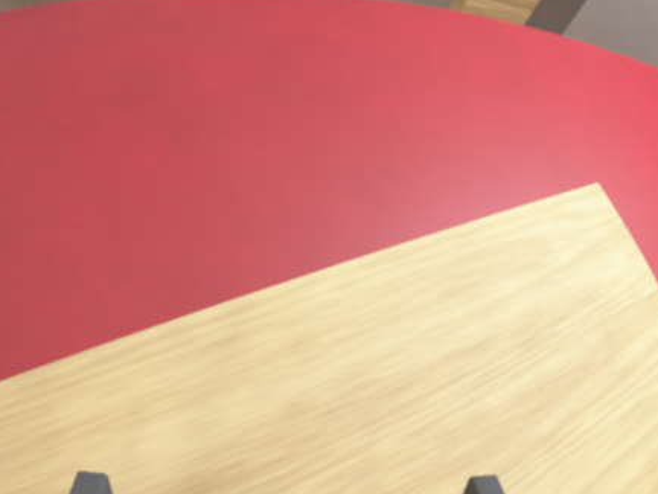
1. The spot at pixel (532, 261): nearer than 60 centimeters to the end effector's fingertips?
Yes
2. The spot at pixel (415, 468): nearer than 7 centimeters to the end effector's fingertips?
No
